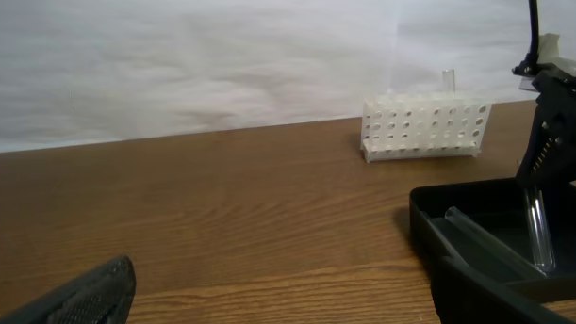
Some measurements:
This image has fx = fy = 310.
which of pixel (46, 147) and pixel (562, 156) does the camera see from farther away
pixel (46, 147)
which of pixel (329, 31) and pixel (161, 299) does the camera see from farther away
pixel (329, 31)
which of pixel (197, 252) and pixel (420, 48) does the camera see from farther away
pixel (420, 48)
